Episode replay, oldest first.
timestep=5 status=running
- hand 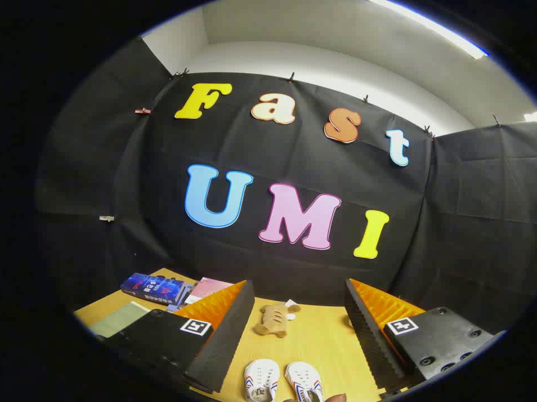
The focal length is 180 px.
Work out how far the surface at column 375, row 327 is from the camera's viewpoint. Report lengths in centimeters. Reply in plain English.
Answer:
The surface at column 375, row 327 lies at roughly 6cm from the camera.
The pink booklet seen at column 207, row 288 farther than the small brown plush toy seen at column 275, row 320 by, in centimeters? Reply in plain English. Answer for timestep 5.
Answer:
The front-to-back separation from the small brown plush toy seen at column 275, row 320 back to the pink booklet seen at column 207, row 288 is 11cm.
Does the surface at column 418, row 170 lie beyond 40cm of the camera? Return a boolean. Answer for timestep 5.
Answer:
True
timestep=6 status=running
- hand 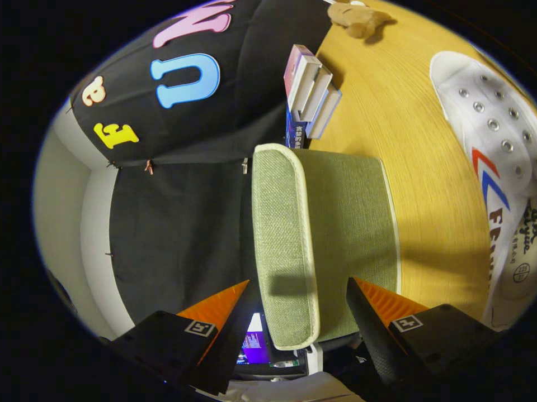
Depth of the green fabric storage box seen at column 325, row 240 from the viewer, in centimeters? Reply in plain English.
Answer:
Relative to the camera, the green fabric storage box seen at column 325, row 240 sits at a depth of 19cm.
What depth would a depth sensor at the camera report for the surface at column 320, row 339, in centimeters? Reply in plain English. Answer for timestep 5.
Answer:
From where the picture was taken, the surface at column 320, row 339 is about 46cm away.
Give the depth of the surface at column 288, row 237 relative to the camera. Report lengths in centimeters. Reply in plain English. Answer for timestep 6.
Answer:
Judging by eye, the surface at column 288, row 237 is 18cm from the camera.
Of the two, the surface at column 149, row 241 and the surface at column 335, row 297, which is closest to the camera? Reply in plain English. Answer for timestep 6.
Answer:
Of the surface at column 335, row 297 and the surface at column 149, row 241, the one nearer the lens is the surface at column 335, row 297.
